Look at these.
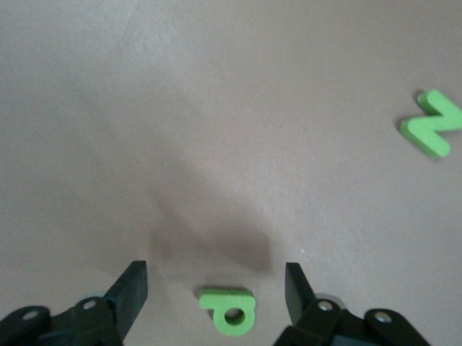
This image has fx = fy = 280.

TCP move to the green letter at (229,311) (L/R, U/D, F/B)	Right by 0.8 cm; down by 1.6 cm; back by 0.5 cm.
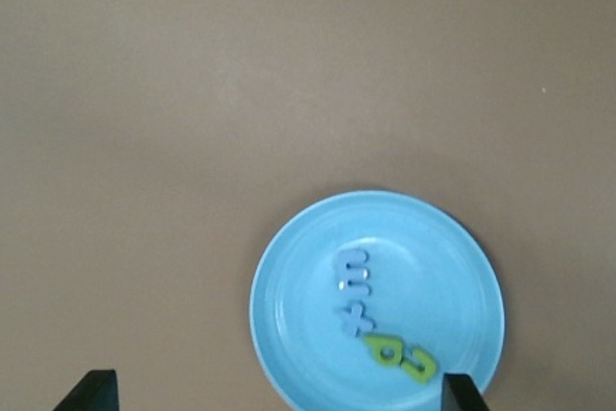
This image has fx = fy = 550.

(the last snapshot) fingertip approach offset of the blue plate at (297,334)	28.8 cm.
